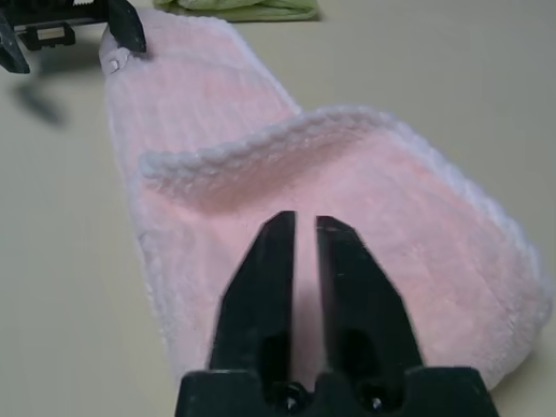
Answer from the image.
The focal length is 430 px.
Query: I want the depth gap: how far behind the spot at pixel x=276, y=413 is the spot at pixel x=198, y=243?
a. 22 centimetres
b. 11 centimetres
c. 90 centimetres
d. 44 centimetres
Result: b.
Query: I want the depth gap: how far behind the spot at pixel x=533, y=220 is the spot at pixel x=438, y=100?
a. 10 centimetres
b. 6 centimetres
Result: a.
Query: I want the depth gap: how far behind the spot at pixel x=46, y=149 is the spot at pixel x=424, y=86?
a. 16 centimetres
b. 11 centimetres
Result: b.
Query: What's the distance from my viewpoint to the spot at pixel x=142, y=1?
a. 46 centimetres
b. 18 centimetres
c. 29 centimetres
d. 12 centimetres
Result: a.
